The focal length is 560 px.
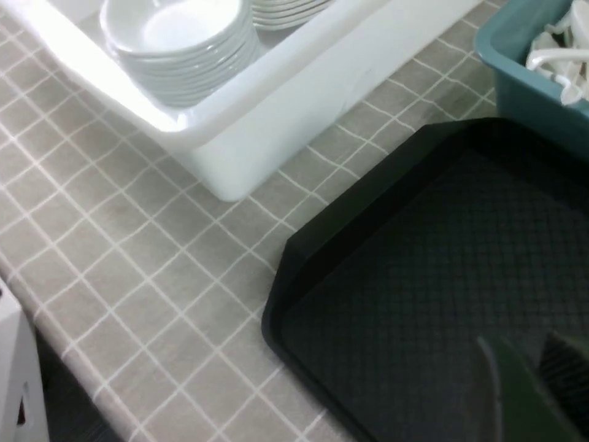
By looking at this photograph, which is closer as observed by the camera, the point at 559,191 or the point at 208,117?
the point at 208,117

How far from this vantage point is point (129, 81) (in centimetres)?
42.8

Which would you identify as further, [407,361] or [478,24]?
[478,24]

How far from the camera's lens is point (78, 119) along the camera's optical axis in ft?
2.00

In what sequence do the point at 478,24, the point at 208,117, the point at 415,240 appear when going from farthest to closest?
the point at 478,24, the point at 415,240, the point at 208,117

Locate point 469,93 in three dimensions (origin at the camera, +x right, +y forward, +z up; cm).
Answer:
(17.7, 55.9, 12.9)

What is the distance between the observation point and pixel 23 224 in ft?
1.79

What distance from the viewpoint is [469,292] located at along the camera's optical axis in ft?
1.46

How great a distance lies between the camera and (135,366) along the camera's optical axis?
45.6 cm

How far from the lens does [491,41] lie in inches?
18.90

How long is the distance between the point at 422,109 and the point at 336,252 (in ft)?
0.62

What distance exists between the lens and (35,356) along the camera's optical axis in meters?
0.54

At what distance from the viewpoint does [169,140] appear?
0.40m

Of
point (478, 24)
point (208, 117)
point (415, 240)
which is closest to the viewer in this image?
point (208, 117)

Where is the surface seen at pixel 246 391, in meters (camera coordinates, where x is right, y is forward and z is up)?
(-0.037, 0.432, -0.132)

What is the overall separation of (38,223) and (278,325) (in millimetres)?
260

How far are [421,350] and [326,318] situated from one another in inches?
3.15

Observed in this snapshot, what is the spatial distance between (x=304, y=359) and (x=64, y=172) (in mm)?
314

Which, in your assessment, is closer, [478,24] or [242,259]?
[242,259]

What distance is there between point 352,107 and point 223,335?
0.26 meters

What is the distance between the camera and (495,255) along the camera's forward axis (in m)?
0.46

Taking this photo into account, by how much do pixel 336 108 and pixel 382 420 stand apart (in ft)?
0.95

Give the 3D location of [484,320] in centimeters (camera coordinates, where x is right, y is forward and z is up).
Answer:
(15.0, 43.2, -7.8)
